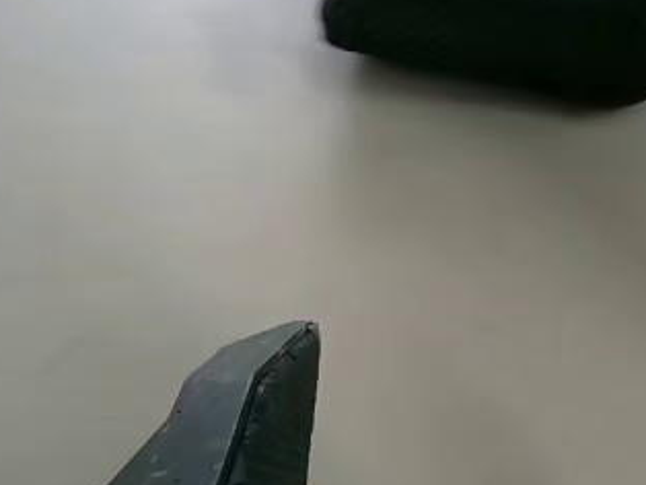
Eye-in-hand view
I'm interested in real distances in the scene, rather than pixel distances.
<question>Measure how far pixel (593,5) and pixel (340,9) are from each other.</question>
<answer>around 0.074 metres</answer>
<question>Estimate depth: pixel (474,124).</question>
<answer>around 0.233 metres</answer>
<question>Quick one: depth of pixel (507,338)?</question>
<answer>around 0.171 metres</answer>
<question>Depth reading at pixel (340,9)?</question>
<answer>around 0.247 metres</answer>
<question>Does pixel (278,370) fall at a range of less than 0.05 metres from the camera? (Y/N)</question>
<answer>N</answer>
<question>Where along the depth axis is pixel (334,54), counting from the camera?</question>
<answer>around 0.252 metres</answer>
